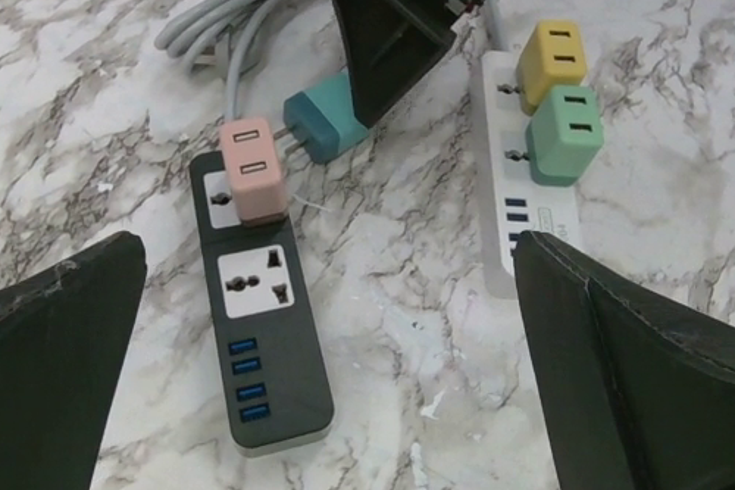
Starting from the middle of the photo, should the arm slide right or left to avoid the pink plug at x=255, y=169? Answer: Right
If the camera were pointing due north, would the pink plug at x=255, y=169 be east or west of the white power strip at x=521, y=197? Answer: West
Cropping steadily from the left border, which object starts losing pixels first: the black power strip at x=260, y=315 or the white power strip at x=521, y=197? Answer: The black power strip
